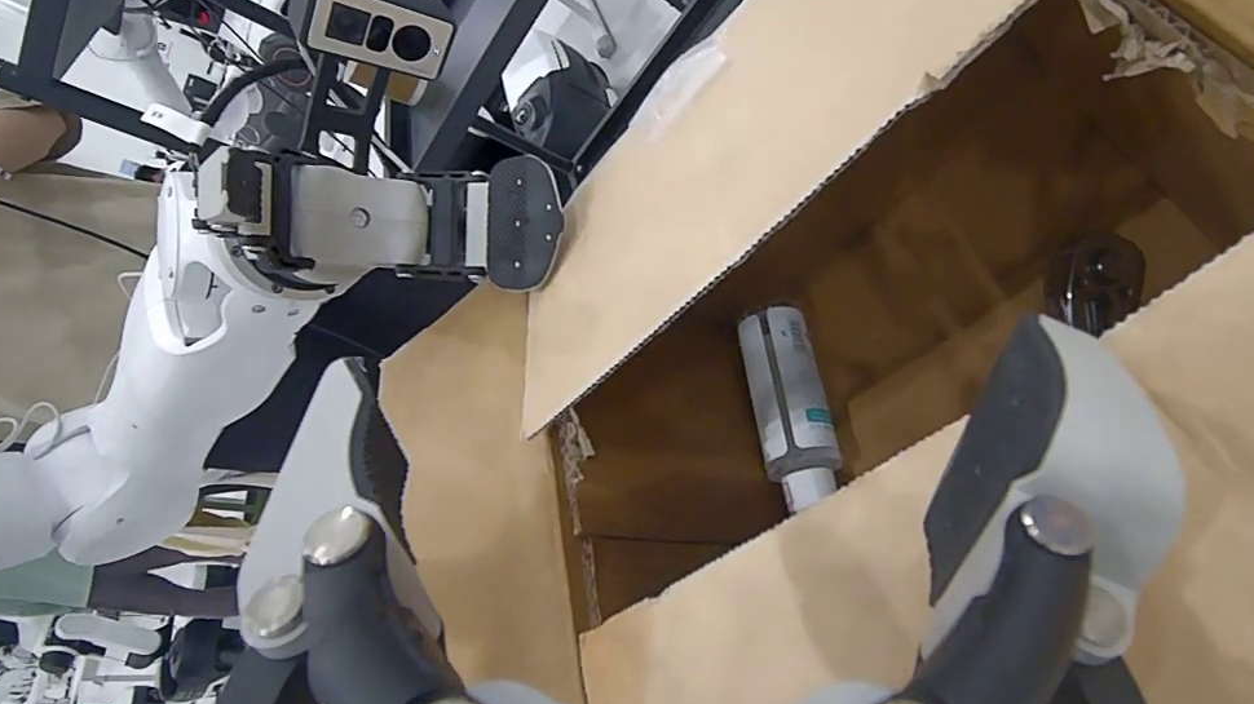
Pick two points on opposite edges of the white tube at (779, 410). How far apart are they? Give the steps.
True size ~ 3.7 cm
Edge pixels: (754, 417), (825, 398)
Size in pixels = sqrt((825 - 754)**2 + (417 - 398)**2) = 73 px
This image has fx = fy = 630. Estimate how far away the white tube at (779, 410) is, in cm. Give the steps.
Distance from the camera = focal length * true size / size in pixels = 630 * 3.7 / 73 = 31.9 cm
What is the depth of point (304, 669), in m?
0.071
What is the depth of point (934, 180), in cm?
33.6
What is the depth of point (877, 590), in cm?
14.2
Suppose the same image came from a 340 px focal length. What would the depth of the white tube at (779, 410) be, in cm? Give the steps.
Distance from the camera = focal length * true size / size in pixels = 340 * 3.7 / 73 = 17.2 cm
